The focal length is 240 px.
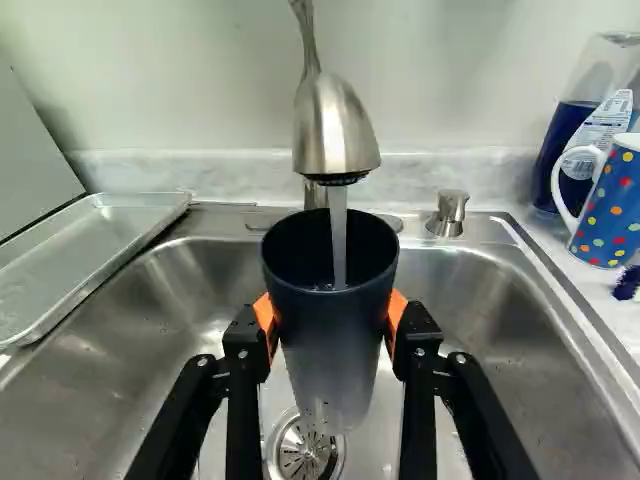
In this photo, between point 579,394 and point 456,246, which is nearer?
point 579,394

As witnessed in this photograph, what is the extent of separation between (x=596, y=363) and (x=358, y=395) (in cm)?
23.1

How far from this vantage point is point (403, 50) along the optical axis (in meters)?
0.338

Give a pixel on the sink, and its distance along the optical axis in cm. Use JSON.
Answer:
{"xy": [489, 329], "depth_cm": 35.3}

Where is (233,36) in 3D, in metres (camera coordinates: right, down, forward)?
(-0.143, -0.318, 0.347)

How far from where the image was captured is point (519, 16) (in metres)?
0.301

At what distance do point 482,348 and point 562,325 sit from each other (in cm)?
14.5

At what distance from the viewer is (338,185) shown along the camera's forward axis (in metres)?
0.134

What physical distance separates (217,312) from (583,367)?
0.514m

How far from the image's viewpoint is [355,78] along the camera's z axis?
36.5 centimetres

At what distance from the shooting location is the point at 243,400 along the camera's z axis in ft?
0.333

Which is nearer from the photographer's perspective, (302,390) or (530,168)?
(302,390)

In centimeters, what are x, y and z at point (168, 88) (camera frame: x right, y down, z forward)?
(-27.3, -27.6, 39.7)

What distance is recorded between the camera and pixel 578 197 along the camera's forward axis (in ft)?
1.069

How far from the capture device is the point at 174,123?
0.432 metres

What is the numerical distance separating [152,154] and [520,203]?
689 millimetres

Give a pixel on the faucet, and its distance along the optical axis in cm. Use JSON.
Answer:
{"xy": [334, 124], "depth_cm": 13.0}

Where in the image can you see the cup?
(334, 340)

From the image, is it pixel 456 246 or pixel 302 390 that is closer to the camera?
pixel 302 390

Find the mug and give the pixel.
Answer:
(607, 215)

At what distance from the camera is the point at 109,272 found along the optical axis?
0.995ft
